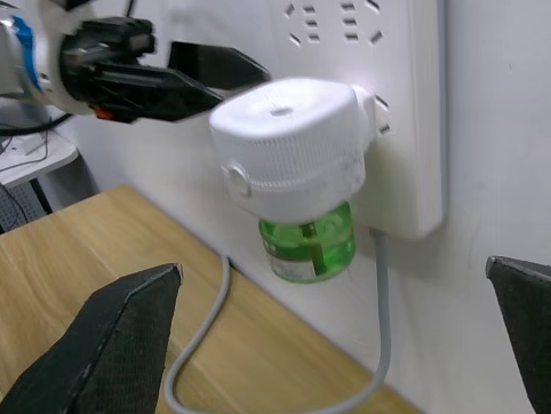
[INFO] camera distance difference point column 182, row 407 vs point column 180, row 98: 3 inches
[INFO] point column 180, row 98 to point column 352, row 361 straight line: 10 inches
[INFO] distance from camera to point column 253, row 373: 15 inches
[INFO] farther item, point column 352, row 361 vs point column 297, row 231: Point column 352, row 361
